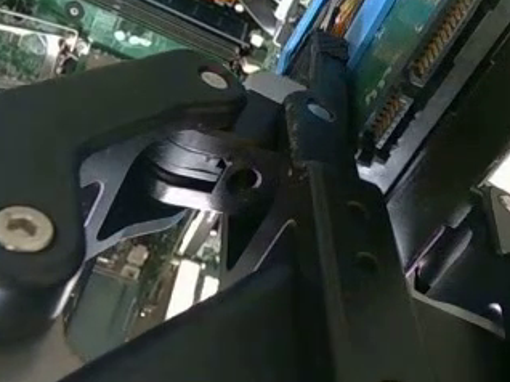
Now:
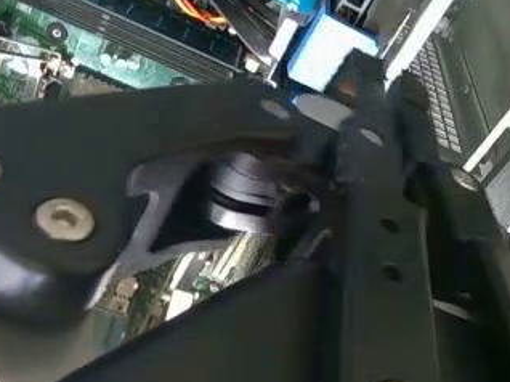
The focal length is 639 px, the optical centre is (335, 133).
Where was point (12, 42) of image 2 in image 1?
[32, 19]
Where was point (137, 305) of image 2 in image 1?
[147, 272]
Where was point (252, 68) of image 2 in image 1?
[257, 42]
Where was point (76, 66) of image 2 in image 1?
[91, 43]
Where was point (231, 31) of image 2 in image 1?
[238, 7]
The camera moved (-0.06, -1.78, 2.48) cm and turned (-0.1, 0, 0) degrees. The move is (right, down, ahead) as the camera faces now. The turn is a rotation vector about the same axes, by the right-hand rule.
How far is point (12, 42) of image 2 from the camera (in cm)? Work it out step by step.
In image 1: (32, 19)
Lens distortion: small
With the camera's turn undone = (32, 19) rotated by (0.1, 0, 0) degrees = (32, 18)
Shift in y = 18 − 42 = -24 px
Pixels from centre = 18 − 133 = -115 px
Depth = (focal length × move down − pixels from centre × move ahead) / shift = (639 × (-1.78) − (-115) × 2.48) / (-24) = (-1137.42 − (-285.2)) / (-24) = -852.22 / (-24) = 35.5 cm
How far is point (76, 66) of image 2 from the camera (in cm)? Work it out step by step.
In image 1: (91, 43)
Lens distortion: small
With the camera's turn undone = (91, 43) rotated by (0.1, 0, 0) degrees = (91, 42)
Shift in y = 42 − 66 = -24 px
Pixels from centre = 42 − 133 = -91 px
Depth = (focal length × move down − pixels from centre × move ahead) / shift = (639 × (-1.78) − (-91) × 2.48) / (-24) = (-1137.42 − (-225.68)) / (-24) = -911.74 / (-24) = 38.0 cm
